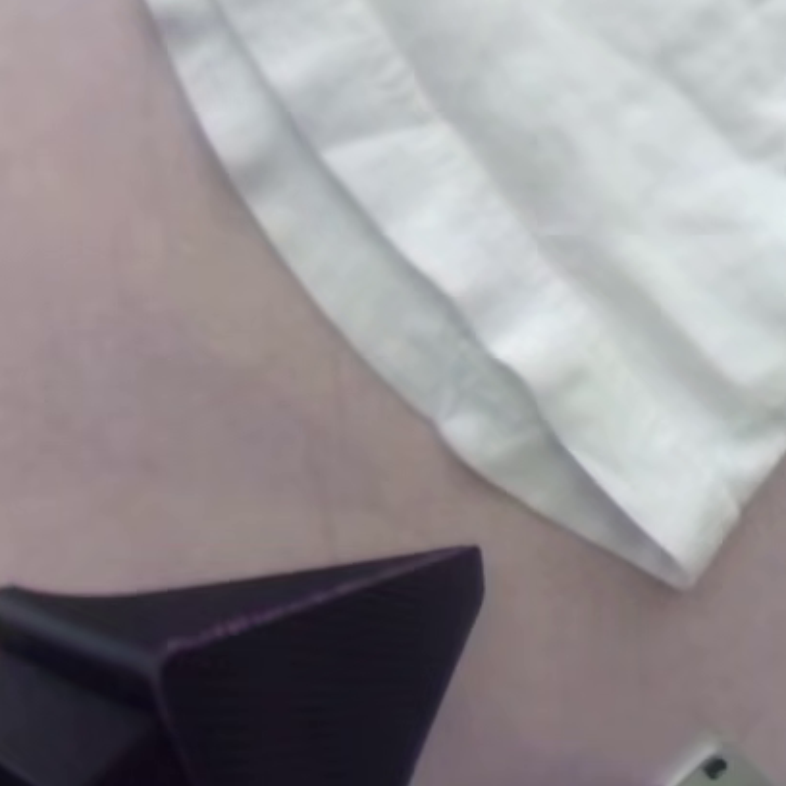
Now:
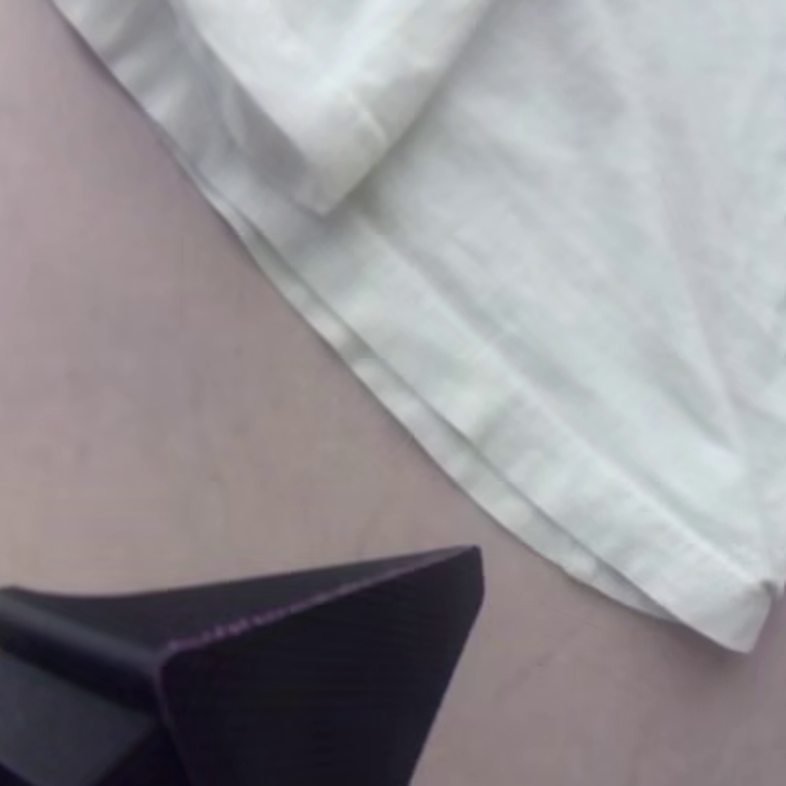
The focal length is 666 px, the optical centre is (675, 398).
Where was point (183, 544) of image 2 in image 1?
[110, 298]
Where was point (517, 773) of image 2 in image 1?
[507, 627]
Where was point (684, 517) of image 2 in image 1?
[749, 325]
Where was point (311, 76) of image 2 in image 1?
out of view
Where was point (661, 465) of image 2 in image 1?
[730, 257]
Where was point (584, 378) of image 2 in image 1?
[652, 132]
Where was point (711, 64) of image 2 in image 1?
out of view
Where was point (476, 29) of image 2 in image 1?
out of view
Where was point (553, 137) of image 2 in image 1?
out of view
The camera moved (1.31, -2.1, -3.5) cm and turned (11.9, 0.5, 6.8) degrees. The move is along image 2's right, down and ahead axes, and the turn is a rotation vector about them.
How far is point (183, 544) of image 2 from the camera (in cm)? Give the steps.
Match in image 1: (110, 298)
Lens distortion: too large to triangulate
Depth ≈ 11.6 cm
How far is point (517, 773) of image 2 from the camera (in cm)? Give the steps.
Match in image 1: (507, 627)
Lens distortion: too large to triangulate
Depth ≈ 16.1 cm
